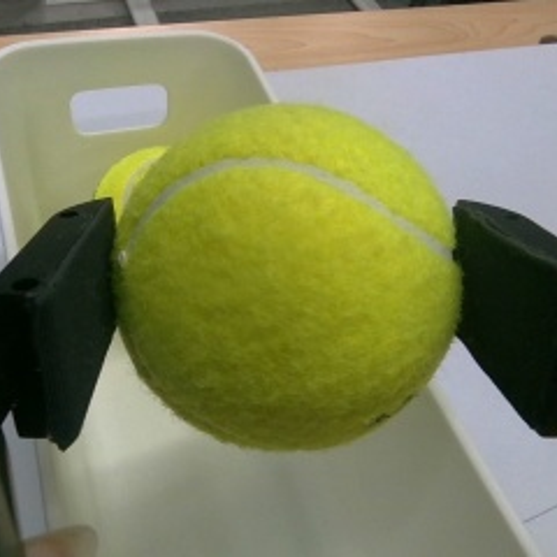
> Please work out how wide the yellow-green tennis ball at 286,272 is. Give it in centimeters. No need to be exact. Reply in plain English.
My estimate is 7 cm.
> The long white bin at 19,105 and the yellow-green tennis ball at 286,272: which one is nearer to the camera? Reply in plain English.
The yellow-green tennis ball, I think.
